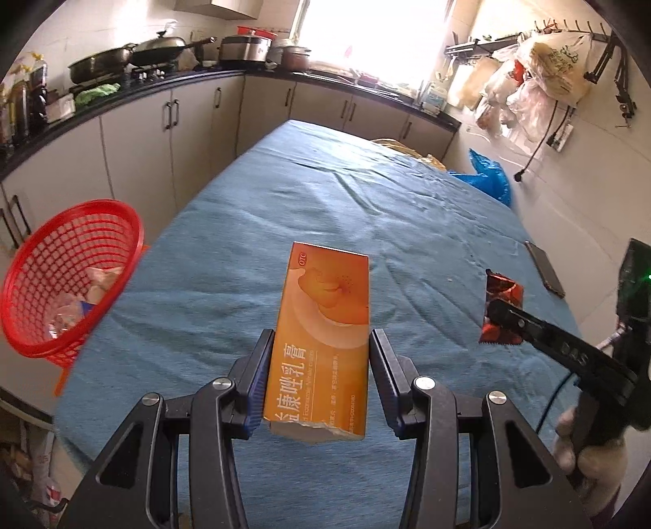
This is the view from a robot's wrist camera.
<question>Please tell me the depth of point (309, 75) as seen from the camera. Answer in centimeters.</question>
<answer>137.3 centimeters</answer>
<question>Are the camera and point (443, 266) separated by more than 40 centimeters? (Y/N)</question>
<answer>N</answer>
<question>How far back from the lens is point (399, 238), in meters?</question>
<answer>0.299 meters</answer>
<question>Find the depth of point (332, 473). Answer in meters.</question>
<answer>0.115 meters</answer>
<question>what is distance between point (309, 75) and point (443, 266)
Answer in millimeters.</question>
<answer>1774 millimeters</answer>
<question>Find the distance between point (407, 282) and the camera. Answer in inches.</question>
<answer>9.8 inches</answer>
